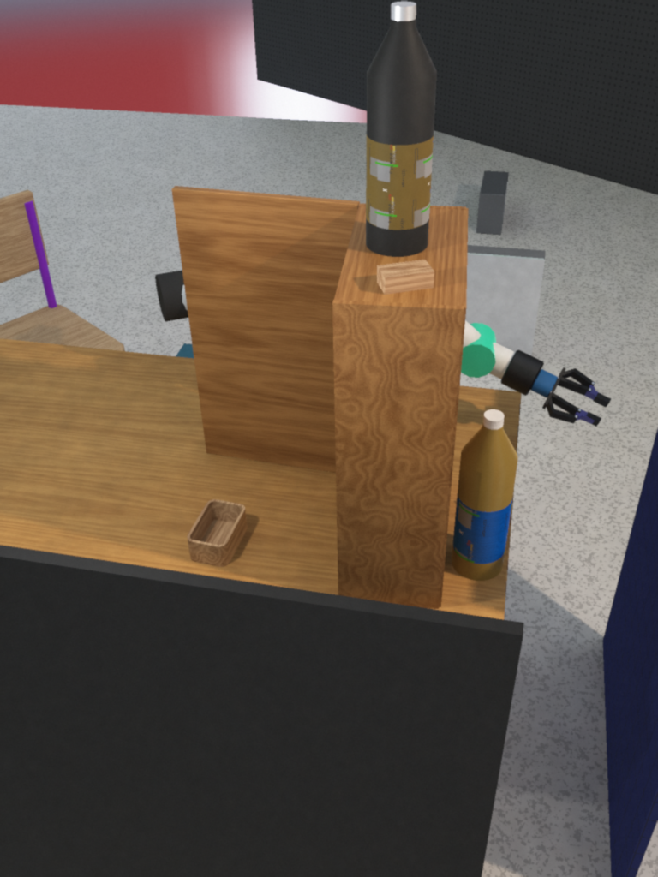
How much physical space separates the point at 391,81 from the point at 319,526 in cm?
79.2

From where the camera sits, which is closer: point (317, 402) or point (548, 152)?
point (317, 402)

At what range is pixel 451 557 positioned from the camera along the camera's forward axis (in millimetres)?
1526

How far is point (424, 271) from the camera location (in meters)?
1.130

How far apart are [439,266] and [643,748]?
3.453ft

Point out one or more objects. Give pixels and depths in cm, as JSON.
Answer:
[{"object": "block", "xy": [405, 277], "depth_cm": 112.6}]

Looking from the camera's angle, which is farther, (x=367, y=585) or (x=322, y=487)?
(x=322, y=487)

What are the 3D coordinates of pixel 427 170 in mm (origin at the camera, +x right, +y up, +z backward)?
(131, 354, -1165)

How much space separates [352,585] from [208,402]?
1.583 ft

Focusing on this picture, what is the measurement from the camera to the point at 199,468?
1.733m

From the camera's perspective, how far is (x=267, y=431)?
1.690m

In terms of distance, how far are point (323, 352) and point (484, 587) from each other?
0.488 metres

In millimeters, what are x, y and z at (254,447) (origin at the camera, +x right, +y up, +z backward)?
(-145, -18, -1724)

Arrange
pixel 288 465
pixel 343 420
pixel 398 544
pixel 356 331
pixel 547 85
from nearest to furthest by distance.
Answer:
pixel 356 331 → pixel 343 420 → pixel 398 544 → pixel 288 465 → pixel 547 85

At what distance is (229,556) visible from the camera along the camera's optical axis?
151.8 centimetres

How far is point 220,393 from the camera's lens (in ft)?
5.461

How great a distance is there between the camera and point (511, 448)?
4.431ft

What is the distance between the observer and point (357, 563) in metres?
1.394
